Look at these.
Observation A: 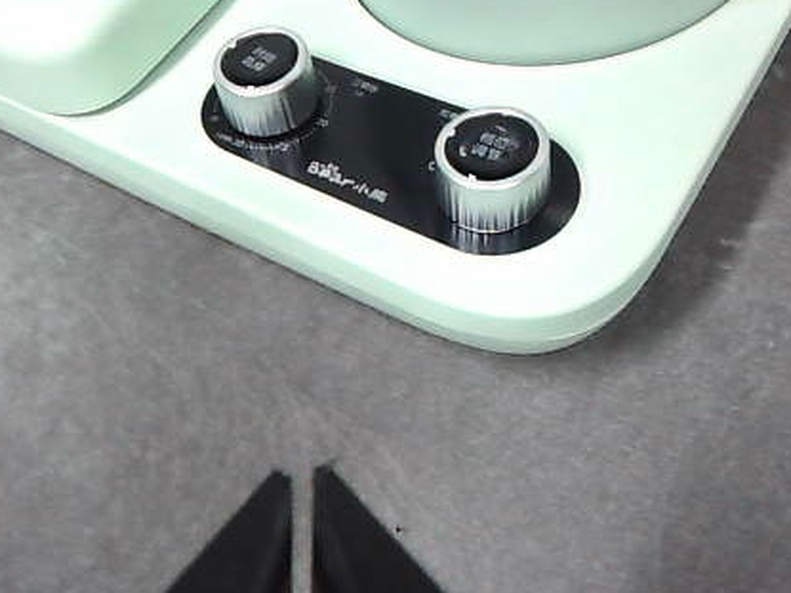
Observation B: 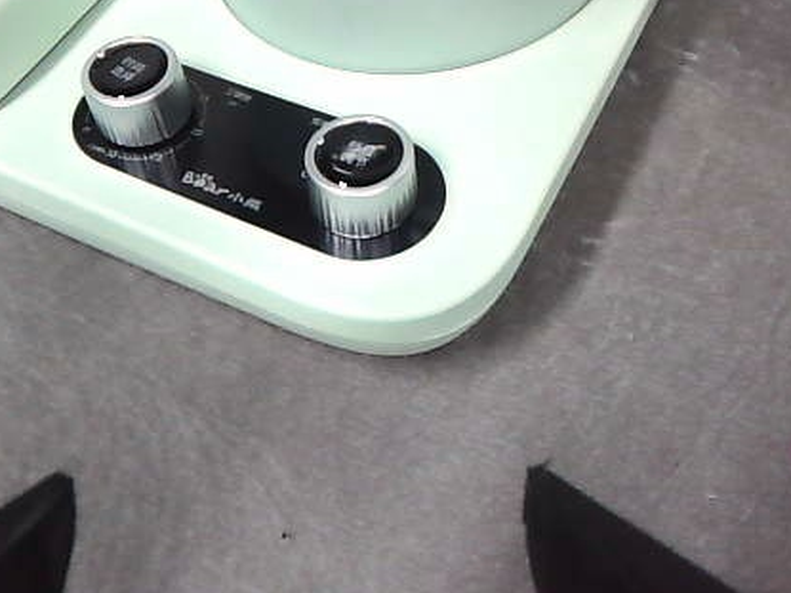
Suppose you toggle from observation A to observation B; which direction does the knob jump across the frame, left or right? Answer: left
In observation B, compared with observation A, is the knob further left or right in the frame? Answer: left
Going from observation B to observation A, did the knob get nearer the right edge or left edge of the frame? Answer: right edge
